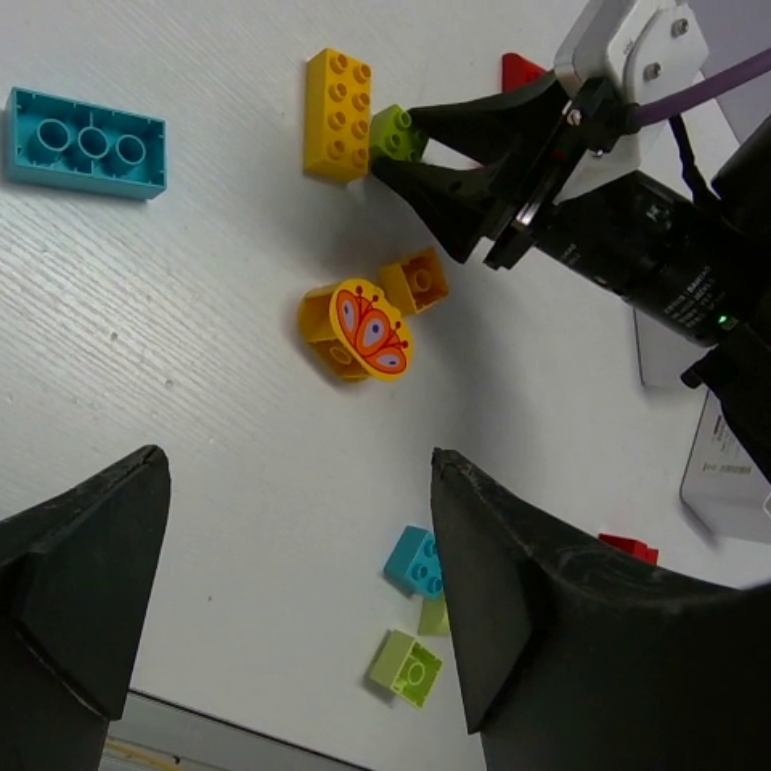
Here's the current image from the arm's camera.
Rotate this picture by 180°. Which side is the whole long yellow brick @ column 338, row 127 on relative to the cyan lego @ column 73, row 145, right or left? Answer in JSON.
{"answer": "left"}
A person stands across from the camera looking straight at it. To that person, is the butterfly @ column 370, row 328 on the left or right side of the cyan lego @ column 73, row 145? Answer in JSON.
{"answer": "left"}
